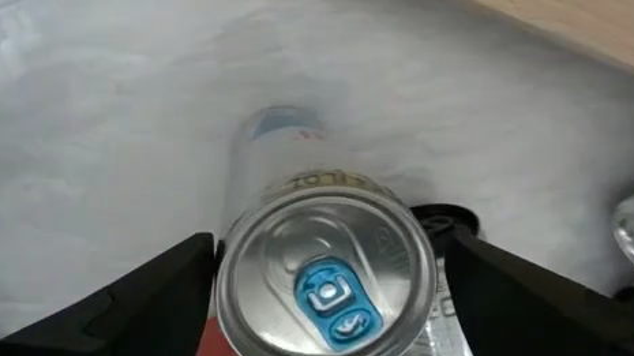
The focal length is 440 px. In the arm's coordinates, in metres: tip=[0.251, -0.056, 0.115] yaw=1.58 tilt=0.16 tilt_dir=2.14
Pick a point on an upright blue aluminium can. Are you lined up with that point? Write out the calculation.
Upright blue aluminium can: pixel (322, 285)
Going straight down, the gripper lands at: (327, 250)
Gap right in the image ~ -0.002 m
Gap up in the image ~ -0.007 m
Image right, in the arm's axes = (cos(yaw), sin(yaw)) = (cos(1.58), sin(1.58)) = (-0.009, 1.000)
Image up, in the arm's axes = (-sin(yaw), cos(yaw)) = (-1.000, -0.009)
Move = gap right * image right + gap up * image up = -0.002 * (-0.009, 1.000) + (-0.007) * (-1.000, -0.009) = (0.007, -0.002) m
New position = tip + move = (0.251, -0.056) + (0.007, -0.002) = (0.258, -0.058) m
Length of the move = sqrt(0.007**2 + (-0.002)**2) = 0.007 m
Lined up (within 0.02 m)? 0.007 < 0.02, so yes
